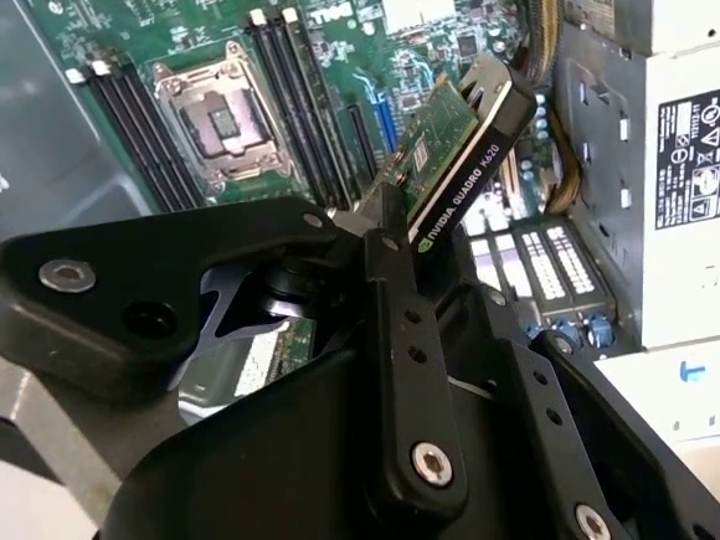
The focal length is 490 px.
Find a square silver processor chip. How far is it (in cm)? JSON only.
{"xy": [216, 104], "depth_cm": 35.0}
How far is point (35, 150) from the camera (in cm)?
30.2
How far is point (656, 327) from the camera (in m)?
0.272
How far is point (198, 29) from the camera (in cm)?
32.5
